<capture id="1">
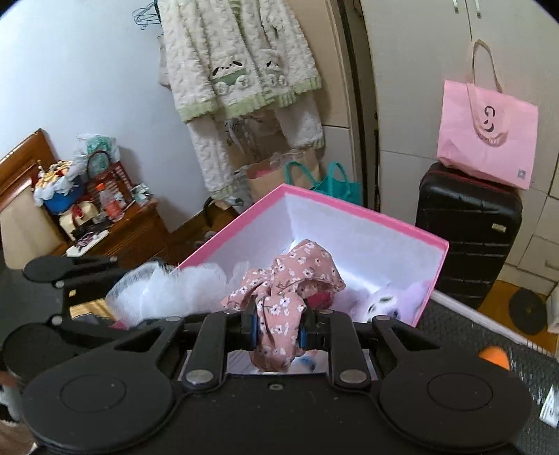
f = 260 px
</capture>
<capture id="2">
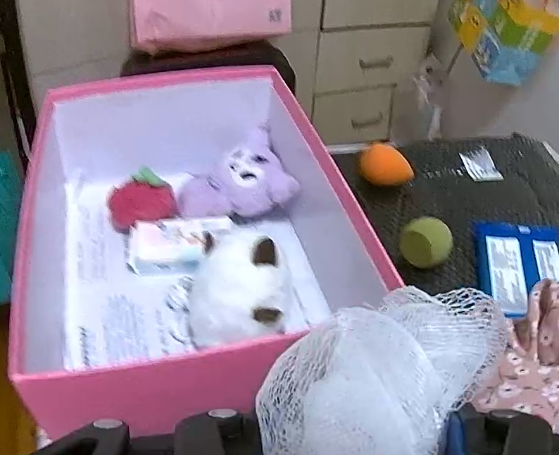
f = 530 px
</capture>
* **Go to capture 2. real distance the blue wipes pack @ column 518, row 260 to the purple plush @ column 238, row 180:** 248 millimetres
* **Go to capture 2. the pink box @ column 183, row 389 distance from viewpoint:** 244 millimetres
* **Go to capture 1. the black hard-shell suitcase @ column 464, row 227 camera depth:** 628 millimetres
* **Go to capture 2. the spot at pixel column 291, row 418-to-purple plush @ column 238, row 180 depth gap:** 328 millimetres
